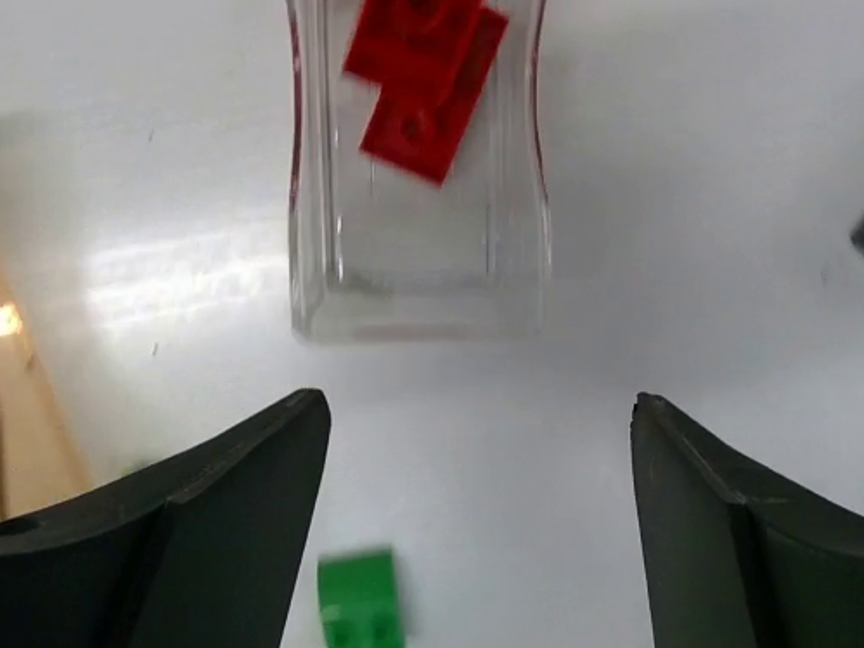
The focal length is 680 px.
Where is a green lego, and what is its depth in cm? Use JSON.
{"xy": [359, 595], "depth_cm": 27.8}
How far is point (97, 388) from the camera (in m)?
0.258
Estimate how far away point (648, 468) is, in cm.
12.5
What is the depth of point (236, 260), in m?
0.257
